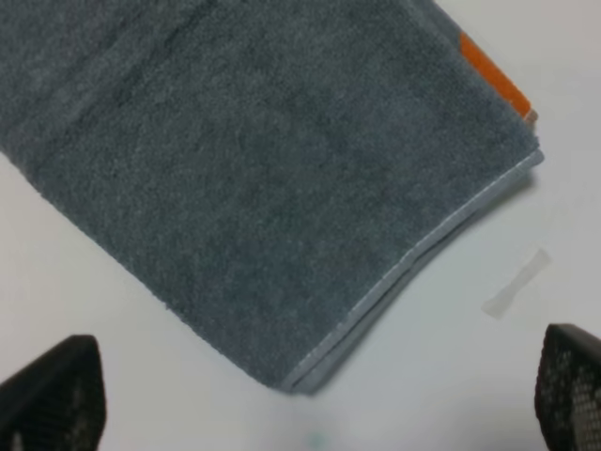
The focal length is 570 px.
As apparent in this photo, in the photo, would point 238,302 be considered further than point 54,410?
Yes

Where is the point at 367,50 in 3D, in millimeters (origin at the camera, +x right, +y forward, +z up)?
(29, 254, 78)

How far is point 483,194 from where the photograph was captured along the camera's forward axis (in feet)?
0.848

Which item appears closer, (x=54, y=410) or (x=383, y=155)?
(x=54, y=410)

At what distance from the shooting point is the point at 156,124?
0.253 m

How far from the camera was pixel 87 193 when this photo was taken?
25.4 centimetres

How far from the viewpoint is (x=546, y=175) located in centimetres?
27.4

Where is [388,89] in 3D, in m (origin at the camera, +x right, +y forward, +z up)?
(0.038, 0.257, 0.061)

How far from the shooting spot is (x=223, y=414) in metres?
0.280

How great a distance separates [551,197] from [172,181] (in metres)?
0.178

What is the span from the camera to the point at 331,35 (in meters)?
0.253

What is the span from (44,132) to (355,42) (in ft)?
0.461

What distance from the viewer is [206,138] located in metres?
0.255

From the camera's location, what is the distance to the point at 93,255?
26.8 cm

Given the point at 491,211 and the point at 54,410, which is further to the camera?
the point at 491,211

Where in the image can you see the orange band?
(495,75)

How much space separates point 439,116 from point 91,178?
0.157m

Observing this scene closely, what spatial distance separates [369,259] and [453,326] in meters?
0.056
